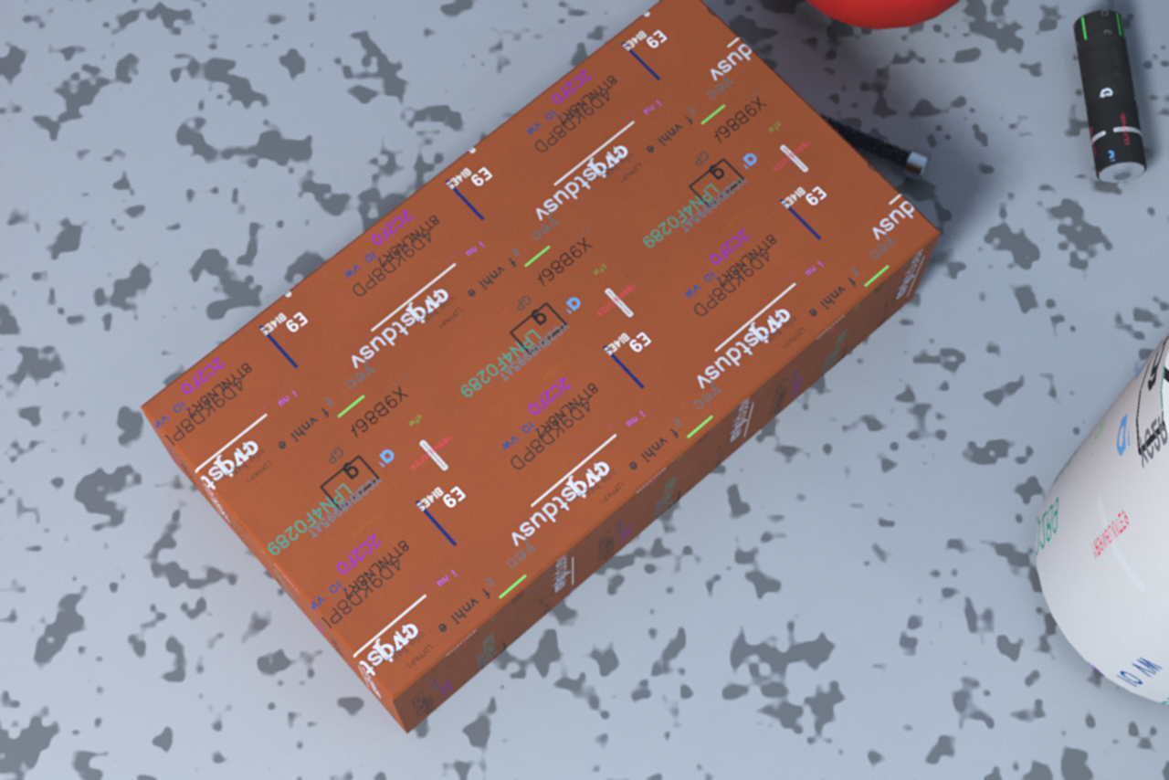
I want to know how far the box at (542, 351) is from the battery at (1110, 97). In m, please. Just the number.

0.190

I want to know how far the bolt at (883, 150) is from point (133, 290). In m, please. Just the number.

0.220

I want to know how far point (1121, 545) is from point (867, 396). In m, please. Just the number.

0.110

